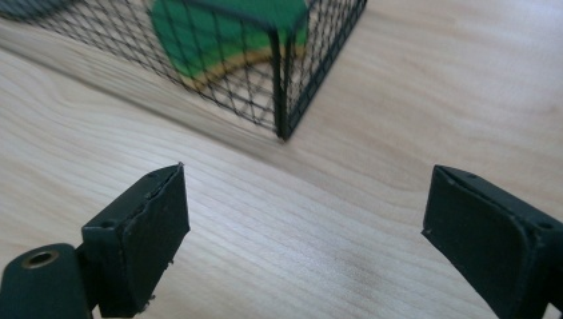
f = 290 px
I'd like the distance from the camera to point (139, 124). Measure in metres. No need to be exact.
I'd estimate 0.18 metres.

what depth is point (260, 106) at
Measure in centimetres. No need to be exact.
18 centimetres, roughly.

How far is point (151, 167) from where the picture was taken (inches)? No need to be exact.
Depth: 7 inches.

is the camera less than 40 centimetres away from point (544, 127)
Yes

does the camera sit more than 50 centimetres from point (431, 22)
No

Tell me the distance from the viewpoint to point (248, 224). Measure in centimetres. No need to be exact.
The camera is 15 centimetres from point (248, 224).

